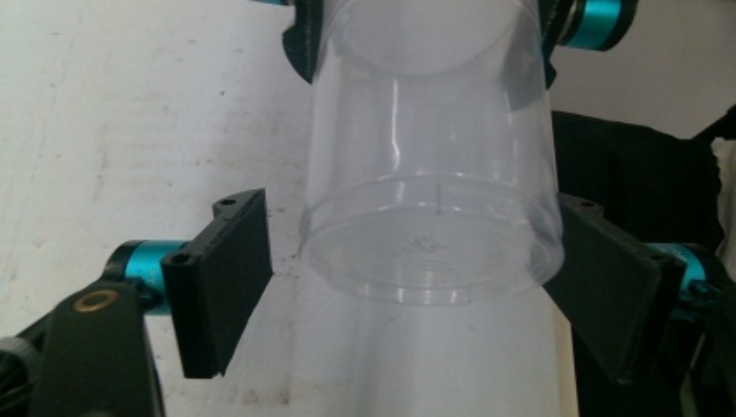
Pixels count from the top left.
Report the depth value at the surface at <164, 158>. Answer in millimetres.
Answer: 222
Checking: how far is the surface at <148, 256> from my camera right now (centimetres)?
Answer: 8.2
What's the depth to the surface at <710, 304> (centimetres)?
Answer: 7.2
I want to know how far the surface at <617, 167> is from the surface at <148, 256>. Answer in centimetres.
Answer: 39.0
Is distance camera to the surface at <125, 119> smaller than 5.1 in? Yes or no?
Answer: no
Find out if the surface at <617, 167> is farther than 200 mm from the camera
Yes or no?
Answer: yes
